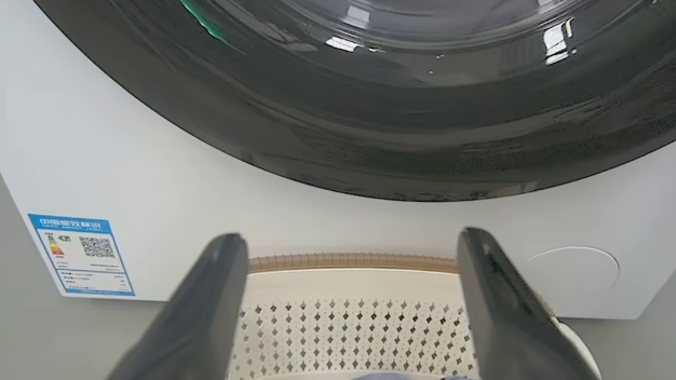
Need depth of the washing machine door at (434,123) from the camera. 32.3 centimeters
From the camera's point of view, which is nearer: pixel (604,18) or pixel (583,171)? Pixel (604,18)
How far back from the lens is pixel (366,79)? 31.6 centimeters
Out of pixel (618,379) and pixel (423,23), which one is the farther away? Pixel (618,379)
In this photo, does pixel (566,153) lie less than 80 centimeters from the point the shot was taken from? Yes
